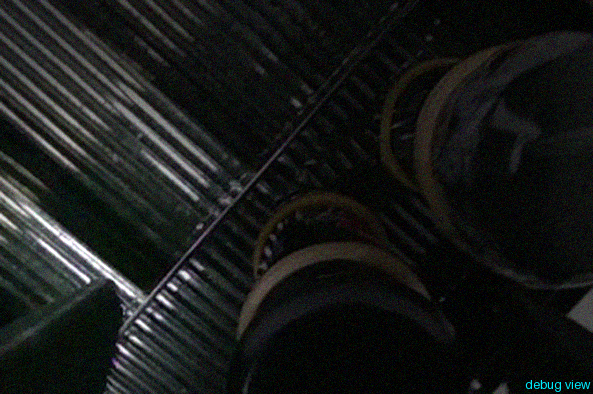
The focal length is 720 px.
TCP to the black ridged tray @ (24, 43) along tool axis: 0.080 m
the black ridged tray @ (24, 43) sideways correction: 0.081 m to the left
